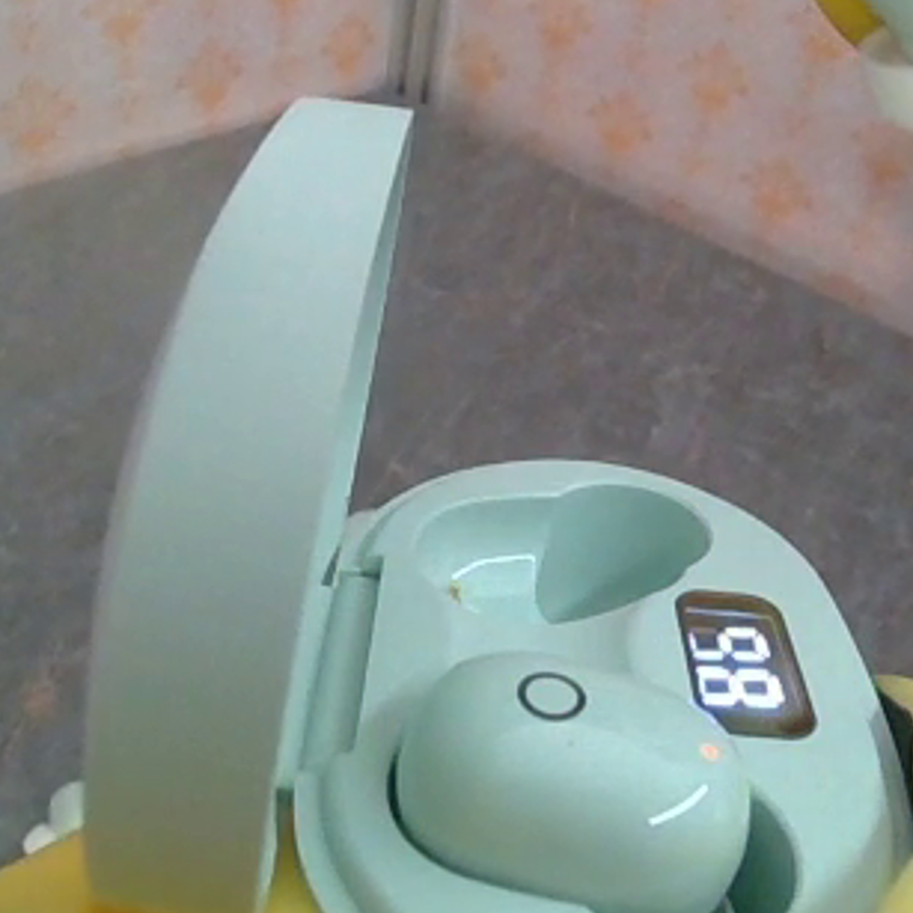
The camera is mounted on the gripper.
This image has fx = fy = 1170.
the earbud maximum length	2.1 cm.
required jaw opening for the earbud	1.4 cm.
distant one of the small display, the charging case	The small display.
